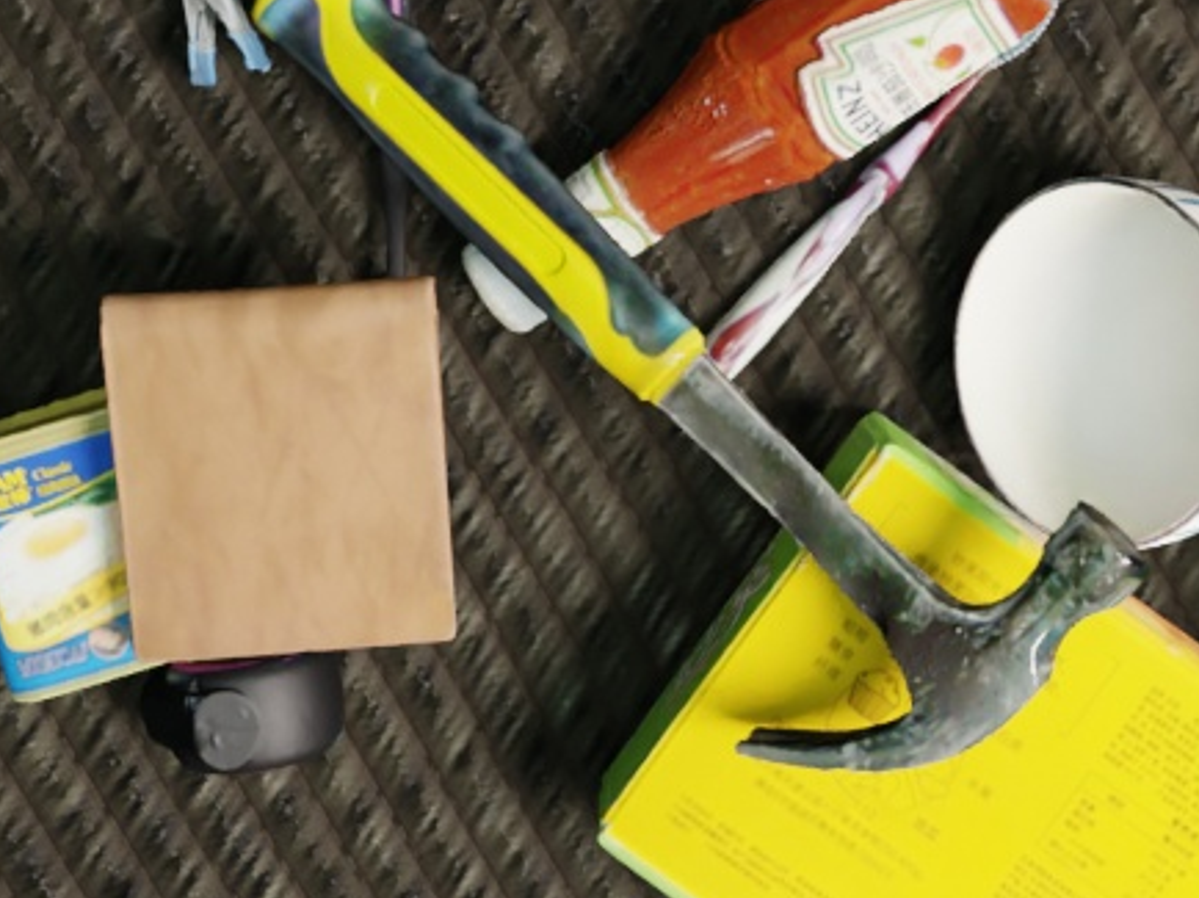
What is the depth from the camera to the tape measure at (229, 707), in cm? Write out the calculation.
Opposite edges: (144, 724), (344, 706)
Actual size across the line of sight: about 6.4 cm
Size in pixels = sqrt((344 - 144)^2 + (724 - 706)^2) = 201 px
Focal length: about 2540 px
Depth = focal length * actual size / size in pixels = 2540 * 6.4 / 201 = 80.9 cm
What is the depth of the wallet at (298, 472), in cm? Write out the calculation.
Opposite edges: (276, 287), (276, 655)
Actual size across the line of sight: about 11.2 cm
Size in pixels = 655 - 287 = 368 px
Depth = focal length * actual size / size in pixels = 2540 * 11.2 / 368 = 77.3 cm
